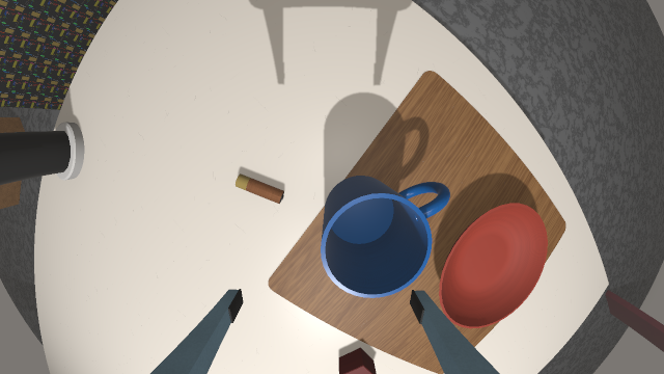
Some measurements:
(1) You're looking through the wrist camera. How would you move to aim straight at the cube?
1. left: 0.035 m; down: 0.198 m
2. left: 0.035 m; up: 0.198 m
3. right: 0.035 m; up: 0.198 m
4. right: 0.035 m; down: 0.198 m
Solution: 4
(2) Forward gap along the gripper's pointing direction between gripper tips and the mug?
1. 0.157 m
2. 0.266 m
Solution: 1
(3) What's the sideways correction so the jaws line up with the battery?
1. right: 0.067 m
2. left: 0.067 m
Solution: 2
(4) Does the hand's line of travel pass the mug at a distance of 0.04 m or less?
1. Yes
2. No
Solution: 2
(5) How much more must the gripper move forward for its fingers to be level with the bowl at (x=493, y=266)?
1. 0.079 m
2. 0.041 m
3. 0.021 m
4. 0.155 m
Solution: 4
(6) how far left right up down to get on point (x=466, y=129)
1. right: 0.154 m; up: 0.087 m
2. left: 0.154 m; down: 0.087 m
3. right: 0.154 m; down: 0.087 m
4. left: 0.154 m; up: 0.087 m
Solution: 1
